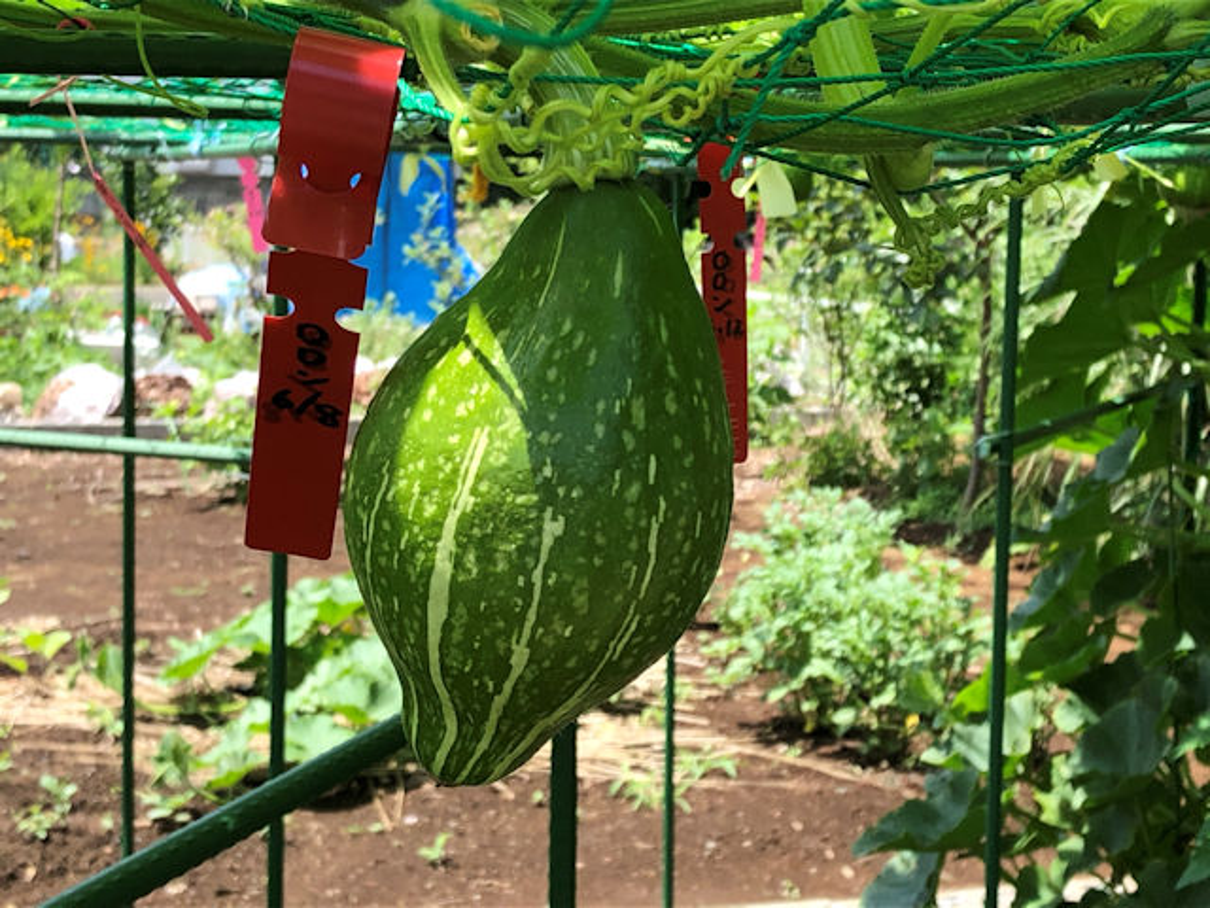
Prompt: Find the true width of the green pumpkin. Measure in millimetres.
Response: 111 mm

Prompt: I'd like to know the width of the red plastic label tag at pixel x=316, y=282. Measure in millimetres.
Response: 29 mm

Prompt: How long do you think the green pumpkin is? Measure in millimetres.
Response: 183 mm

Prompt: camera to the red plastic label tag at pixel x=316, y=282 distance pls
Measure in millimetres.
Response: 736 mm

